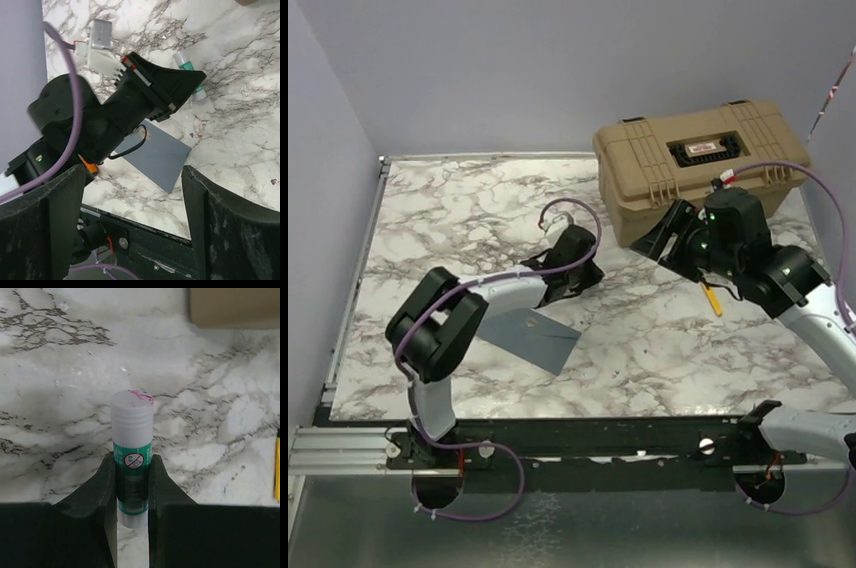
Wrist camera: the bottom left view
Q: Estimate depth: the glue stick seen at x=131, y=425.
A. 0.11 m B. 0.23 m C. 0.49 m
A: A
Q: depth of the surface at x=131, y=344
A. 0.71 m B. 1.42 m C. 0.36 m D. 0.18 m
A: D
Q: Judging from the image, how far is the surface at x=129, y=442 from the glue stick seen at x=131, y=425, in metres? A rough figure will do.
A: 0.01 m.
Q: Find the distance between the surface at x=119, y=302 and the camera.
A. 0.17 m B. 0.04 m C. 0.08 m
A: A
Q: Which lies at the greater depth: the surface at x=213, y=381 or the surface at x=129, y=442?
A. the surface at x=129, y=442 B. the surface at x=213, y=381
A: B
